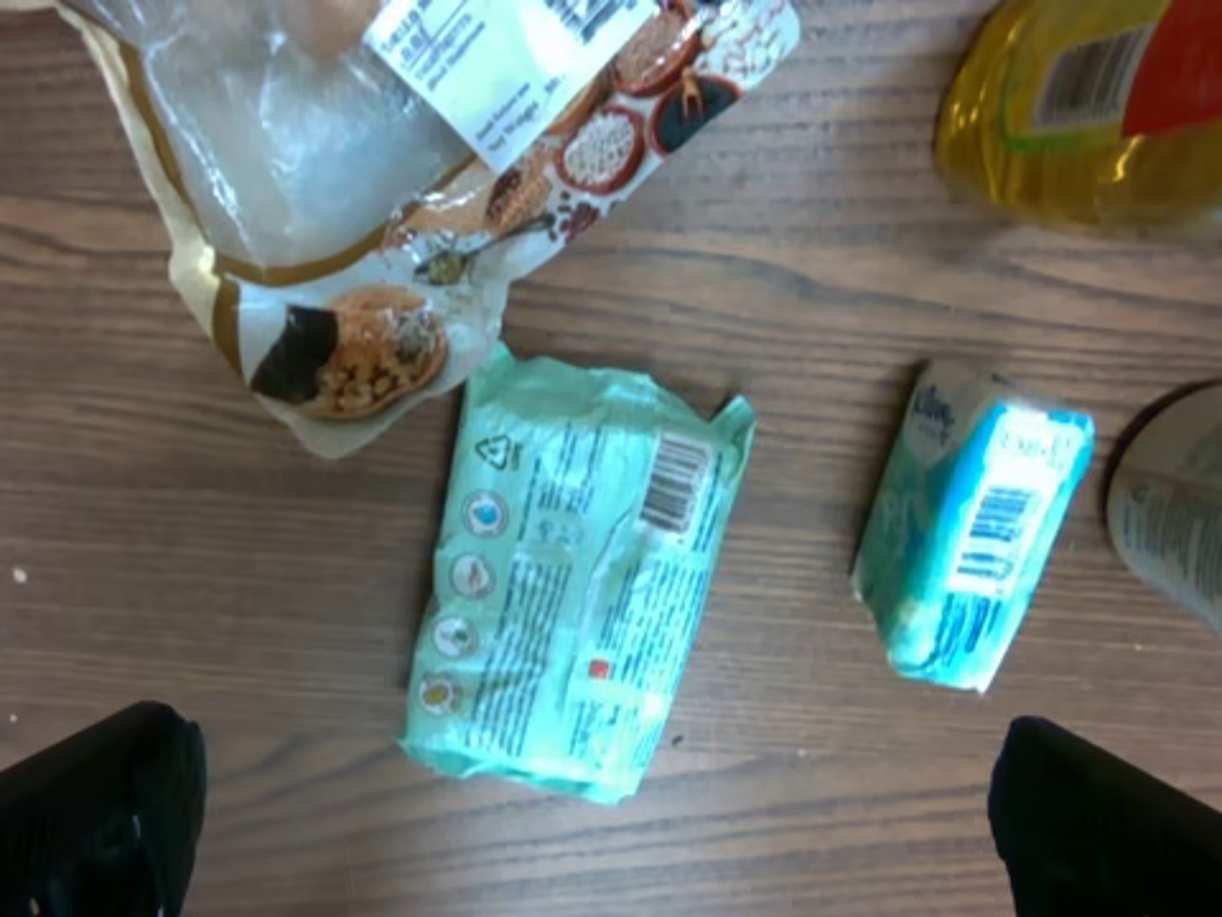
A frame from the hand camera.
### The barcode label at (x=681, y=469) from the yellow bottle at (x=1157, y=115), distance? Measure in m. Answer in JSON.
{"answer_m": 0.124}

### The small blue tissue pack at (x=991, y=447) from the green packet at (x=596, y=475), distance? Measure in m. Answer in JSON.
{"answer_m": 0.095}

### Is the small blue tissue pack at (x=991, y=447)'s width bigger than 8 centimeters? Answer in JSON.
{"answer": false}

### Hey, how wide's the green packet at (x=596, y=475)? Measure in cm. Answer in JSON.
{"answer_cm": 7.4}

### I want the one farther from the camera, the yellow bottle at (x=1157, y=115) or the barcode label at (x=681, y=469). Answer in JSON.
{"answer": "barcode label"}

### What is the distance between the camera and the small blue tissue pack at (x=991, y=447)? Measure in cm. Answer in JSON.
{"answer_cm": 18.7}

